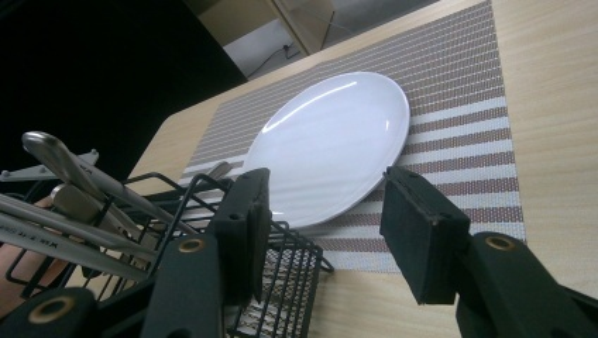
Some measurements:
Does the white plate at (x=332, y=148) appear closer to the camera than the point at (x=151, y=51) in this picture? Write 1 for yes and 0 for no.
1
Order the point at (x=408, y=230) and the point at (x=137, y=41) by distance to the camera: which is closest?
The point at (x=408, y=230) is closer to the camera.
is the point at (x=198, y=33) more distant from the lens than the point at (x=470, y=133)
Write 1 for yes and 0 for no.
1
